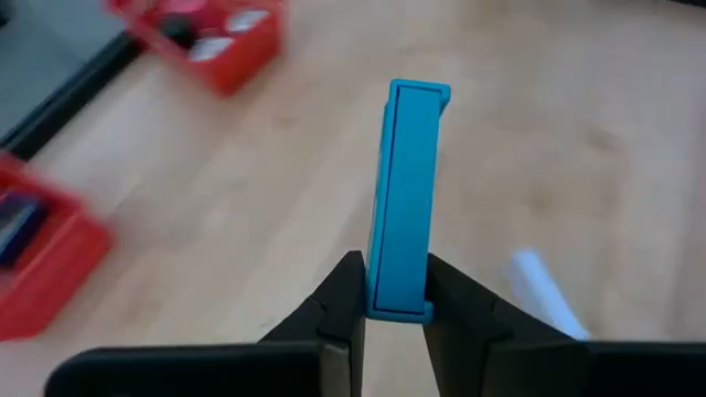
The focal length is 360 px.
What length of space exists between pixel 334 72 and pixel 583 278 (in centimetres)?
28.6

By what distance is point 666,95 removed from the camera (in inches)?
12.92

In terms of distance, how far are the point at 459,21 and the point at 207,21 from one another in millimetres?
270

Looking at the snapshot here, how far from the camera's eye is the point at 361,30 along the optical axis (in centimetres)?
38.7

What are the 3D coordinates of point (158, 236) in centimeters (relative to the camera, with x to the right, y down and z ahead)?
(-16.4, 2.8, 29.5)

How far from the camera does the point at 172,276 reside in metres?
0.280

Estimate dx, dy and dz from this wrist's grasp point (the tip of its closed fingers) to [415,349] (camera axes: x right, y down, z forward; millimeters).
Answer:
(31, 82, 138)

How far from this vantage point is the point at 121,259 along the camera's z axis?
0.288 m

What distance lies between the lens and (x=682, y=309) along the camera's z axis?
0.249 meters

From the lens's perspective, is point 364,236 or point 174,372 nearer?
point 174,372

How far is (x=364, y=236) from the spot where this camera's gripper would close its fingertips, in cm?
17.6

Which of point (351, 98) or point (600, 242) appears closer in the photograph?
point (600, 242)

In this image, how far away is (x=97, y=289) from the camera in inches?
10.95

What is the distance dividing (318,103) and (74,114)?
247 mm

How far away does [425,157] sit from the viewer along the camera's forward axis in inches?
3.65

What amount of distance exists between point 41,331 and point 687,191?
51.7 centimetres

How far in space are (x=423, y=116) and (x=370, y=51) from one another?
1.014 feet

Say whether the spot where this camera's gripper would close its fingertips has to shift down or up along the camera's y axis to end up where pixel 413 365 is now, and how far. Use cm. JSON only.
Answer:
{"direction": "down", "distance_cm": 9.2}

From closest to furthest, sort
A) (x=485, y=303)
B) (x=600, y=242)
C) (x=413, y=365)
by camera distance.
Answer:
1. (x=485, y=303)
2. (x=413, y=365)
3. (x=600, y=242)

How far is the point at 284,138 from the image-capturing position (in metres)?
0.331

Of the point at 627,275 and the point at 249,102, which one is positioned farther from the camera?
the point at 249,102

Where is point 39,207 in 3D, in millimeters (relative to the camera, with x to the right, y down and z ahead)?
(-271, 4, 302)

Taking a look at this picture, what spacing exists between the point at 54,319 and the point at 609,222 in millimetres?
436

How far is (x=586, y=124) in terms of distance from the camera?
32.0cm

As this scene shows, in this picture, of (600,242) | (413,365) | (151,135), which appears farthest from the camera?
(151,135)

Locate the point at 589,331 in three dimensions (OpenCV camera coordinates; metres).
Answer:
(0.162, 0.089, 0.246)

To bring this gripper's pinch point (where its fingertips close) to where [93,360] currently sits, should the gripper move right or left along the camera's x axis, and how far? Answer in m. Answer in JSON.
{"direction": "left", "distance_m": 0.036}
